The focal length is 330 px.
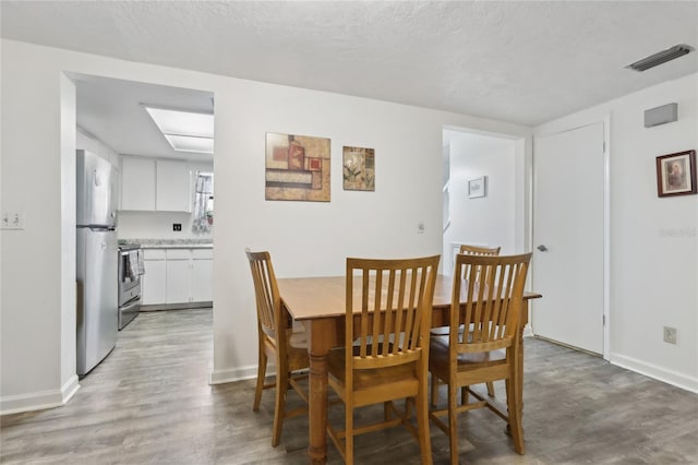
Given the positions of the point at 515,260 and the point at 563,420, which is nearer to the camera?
the point at 515,260

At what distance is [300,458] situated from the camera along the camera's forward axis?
1.60 metres

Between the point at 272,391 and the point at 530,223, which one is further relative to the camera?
the point at 530,223

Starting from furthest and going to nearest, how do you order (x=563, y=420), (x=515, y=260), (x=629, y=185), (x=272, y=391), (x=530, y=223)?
(x=530, y=223) > (x=629, y=185) > (x=272, y=391) > (x=563, y=420) > (x=515, y=260)

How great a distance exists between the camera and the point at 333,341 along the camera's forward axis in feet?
4.70

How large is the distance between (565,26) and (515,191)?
208 cm

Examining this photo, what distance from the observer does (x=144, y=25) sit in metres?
1.87

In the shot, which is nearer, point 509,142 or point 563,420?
point 563,420

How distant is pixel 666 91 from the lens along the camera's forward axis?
257cm

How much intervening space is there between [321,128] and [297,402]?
2098 millimetres

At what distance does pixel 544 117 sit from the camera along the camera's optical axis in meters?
3.37

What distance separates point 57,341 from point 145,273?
2.49 meters

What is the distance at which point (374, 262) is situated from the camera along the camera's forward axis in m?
1.33

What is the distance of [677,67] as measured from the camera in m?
2.32

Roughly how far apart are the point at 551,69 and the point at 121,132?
4.26m

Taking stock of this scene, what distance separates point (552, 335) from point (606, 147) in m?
1.90

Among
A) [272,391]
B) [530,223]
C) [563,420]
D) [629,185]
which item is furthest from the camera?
[530,223]

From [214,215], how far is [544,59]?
2572 mm

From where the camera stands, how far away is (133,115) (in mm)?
3213

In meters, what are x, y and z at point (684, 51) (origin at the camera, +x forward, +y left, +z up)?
(2.10, -2.14, 1.15)

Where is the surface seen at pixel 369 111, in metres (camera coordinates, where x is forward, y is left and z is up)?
(2.94, -0.18, 1.08)

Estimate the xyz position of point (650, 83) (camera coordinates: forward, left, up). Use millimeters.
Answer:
(2592, -2375, 1172)

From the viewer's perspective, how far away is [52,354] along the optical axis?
2.10 metres
